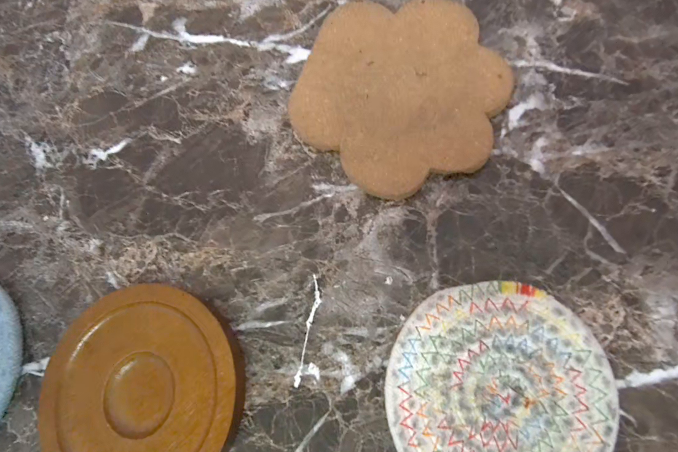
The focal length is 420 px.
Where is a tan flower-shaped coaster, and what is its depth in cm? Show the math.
Pixel: (400, 91)
Opposite edges: (311, 52), (492, 133)
Size in pixels = √((492 − 311)² + (133 − 52)²) = 198 px
Real size ≈ 11.7 cm
Distance from the camera = focal length × real size / size in pixels = 420 × 11.7 / 198 = 24.8 cm
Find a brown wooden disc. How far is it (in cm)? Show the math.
Pixel: (138, 409)
Opposite edges: (40, 435), (236, 353)
Size in pixels = √((236 − 40)² + (435 − 353)²) = 212 px
Real size ≈ 11.1 cm
Distance from the camera = focal length × real size / size in pixels = 420 × 11.1 / 212 = 22.0 cm
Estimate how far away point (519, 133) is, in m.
0.23
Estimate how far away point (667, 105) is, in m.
0.22
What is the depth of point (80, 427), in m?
0.21
